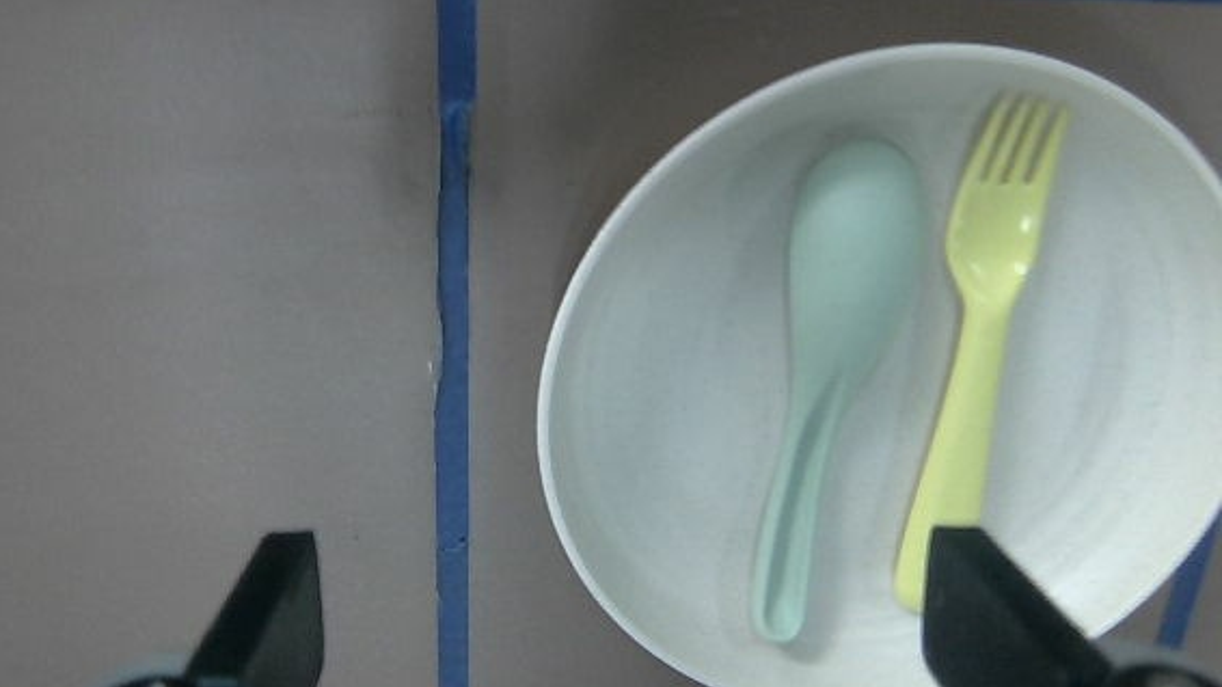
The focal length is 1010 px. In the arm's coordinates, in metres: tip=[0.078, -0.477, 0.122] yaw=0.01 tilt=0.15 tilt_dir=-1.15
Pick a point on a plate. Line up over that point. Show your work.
Plate: pixel (663, 372)
Where the gripper would land: (577, 320)
Error right in the picture ≈ 0.027 m
Error up in the picture ≈ -0.026 m
Picture right, in the arm's axes = (cos(yaw), sin(yaw)) = (cos(0.01), sin(0.01)) = (1.000, 0.010)
Picture up, in the arm's axes = (-sin(yaw), cos(yaw)) = (-0.010, 1.000)
Move = error right · picture right + error up · picture up = 0.027 · (1.000, 0.010) + (-0.026) · (-0.010, 1.000) = (0.027, -0.026) m
Target = tip + move = (0.078, -0.477) + (0.027, -0.026) = (0.105, -0.503) m
Length of the move = √(0.027² + (-0.026)²) = 0.037 m
Lined up to begin with (within 0.02 m)? 0.037 ≥ 0.02, so no
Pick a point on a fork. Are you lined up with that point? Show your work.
Fork: pixel (1009, 178)
Where the gripper would land: (577, 320)
Error right in the picture ≈ 0.114 m
Error up in the picture ≈ 0.029 m
Picture right, in the arm's axes = (cos(yaw), sin(yaw)) = (cos(0.01), sin(0.01)) = (1.000, 0.010)
Picture up, in the arm's axes = (-sin(yaw), cos(yaw)) = (-0.010, 1.000)
Move = error right · picture right + error up · picture up = 0.114 · (1.000, 0.010) + 0.029 · (-0.010, 1.000) = (0.114, 0.030) m
Target = tip + move = (0.078, -0.477) + (0.114, 0.030) = (0.192, -0.447) m
Length of the move = √(0.114² + 0.030²) = 0.118 m
Lined up (within 0.02 m)? 0.118 ≥ 0.02, so no
